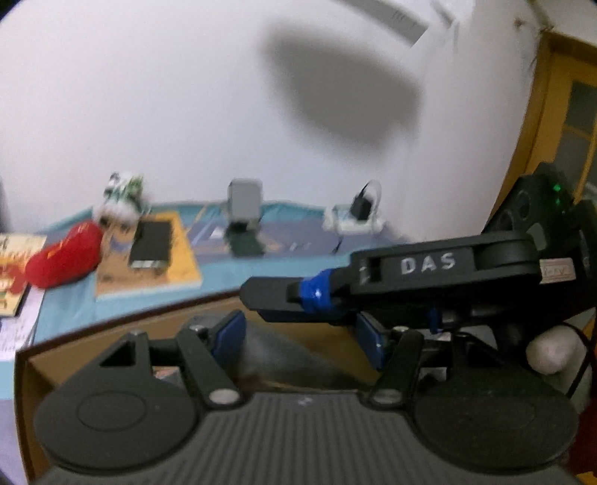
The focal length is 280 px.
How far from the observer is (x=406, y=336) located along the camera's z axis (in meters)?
0.10

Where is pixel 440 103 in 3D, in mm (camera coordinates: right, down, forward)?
(440, -472, 751)

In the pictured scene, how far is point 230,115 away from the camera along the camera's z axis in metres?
0.52

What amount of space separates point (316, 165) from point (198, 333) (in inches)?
25.20

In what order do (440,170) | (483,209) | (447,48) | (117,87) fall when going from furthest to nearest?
1. (483,209)
2. (440,170)
3. (447,48)
4. (117,87)

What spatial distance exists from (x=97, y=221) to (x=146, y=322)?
36.7 cm

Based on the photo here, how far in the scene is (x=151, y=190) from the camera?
0.53 meters

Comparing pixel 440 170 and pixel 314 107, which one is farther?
pixel 440 170

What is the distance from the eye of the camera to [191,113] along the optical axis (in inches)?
18.99

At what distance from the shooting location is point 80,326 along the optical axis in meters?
0.28

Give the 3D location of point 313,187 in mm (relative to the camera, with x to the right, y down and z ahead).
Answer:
(19, -156, 722)

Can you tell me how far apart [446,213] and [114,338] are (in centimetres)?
119.9

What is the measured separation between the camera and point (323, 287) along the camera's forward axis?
122mm

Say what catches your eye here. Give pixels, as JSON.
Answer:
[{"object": "cardboard box", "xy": [112, 336]}, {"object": "grey towel", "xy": [284, 358]}]

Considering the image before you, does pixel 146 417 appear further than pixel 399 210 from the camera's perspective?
No

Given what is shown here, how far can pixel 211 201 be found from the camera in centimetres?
61.1

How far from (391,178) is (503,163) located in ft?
2.79

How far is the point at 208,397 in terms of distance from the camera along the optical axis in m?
0.06
